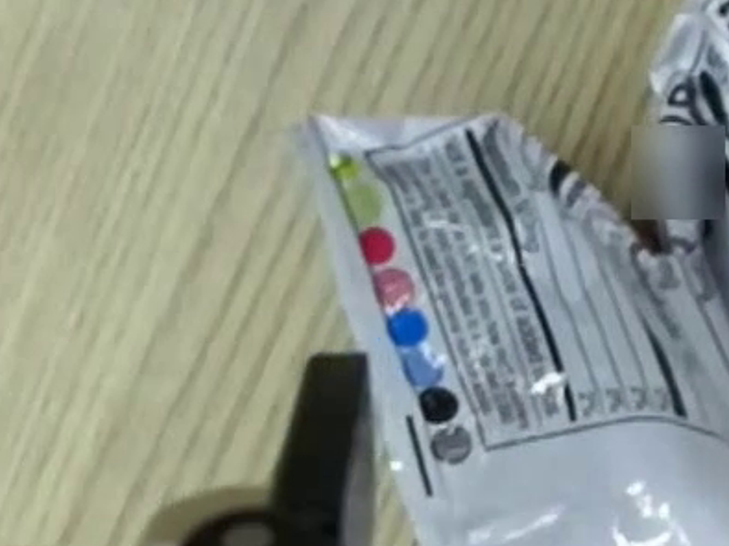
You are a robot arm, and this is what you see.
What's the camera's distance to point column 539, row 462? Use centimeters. The z-distance from the camera to point column 539, row 462 is 19.3cm.
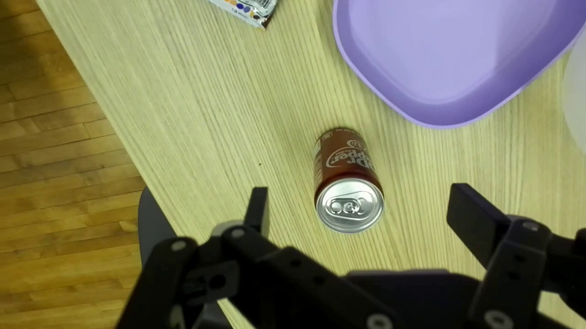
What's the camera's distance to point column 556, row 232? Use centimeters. The z-distance from the camera to point column 556, row 232 is 39.7cm.
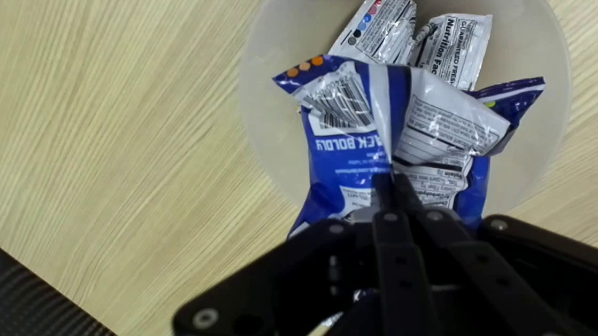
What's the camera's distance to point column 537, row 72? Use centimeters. The z-distance from the camera to point column 537, row 72 is 22.5cm.
